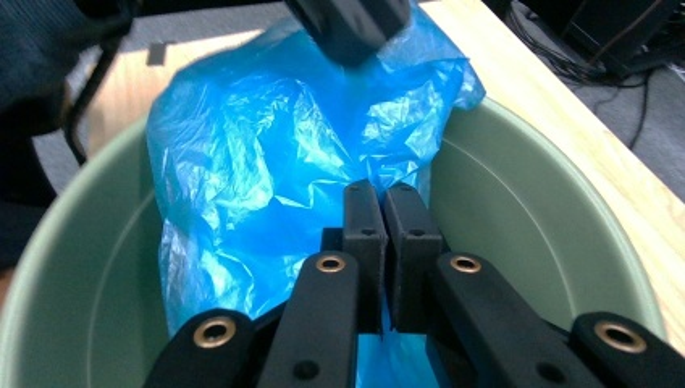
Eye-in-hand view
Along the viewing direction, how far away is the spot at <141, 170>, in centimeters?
15.4 cm
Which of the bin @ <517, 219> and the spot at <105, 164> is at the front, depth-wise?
The spot at <105, 164>
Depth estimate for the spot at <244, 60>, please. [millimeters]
149 mm
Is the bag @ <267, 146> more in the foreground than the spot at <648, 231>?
Yes
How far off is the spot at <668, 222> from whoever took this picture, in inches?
14.8 in
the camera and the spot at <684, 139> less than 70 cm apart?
No
